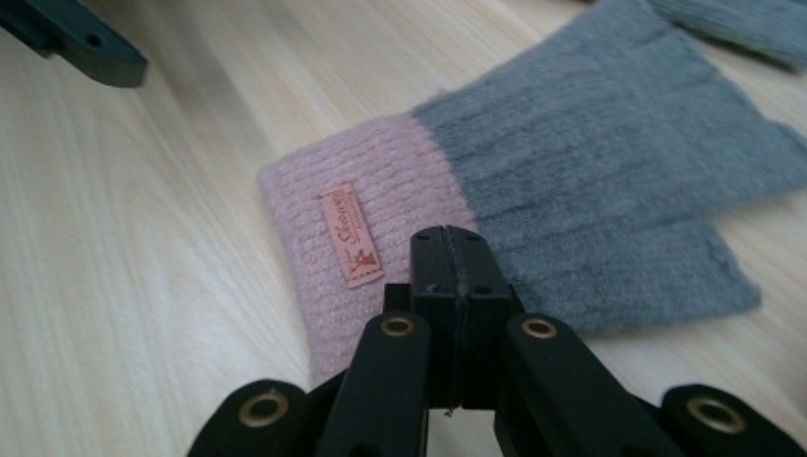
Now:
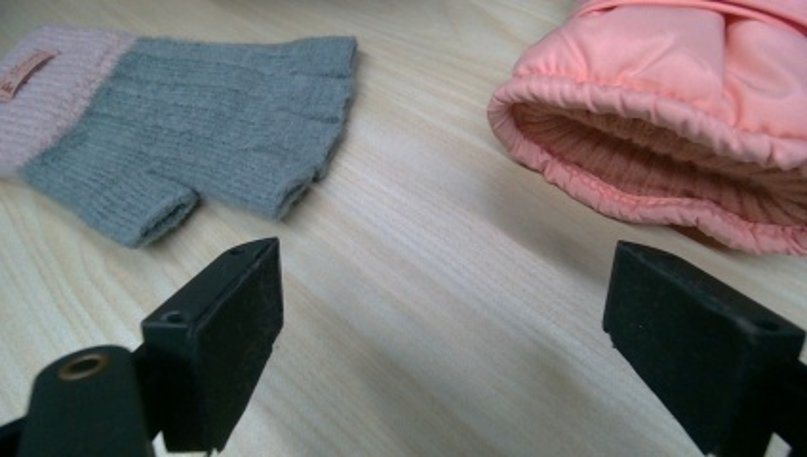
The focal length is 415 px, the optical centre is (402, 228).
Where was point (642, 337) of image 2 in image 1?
on the gripper
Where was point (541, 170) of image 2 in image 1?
out of view
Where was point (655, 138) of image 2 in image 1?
out of view
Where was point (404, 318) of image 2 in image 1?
out of view
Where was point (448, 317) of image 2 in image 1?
out of view
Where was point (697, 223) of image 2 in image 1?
out of view
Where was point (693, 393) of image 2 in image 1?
on the gripper
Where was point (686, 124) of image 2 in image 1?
out of view
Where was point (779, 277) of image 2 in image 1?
out of view
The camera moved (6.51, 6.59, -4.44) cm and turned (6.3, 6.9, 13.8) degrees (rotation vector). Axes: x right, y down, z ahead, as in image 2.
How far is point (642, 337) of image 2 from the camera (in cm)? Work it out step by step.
Match in image 1: it moves with the camera, so can't triangulate
Depth ≈ 7.8 cm
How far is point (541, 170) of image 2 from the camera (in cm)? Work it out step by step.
Match in image 1: out of view, so can't triangulate
Depth ≈ 14.8 cm
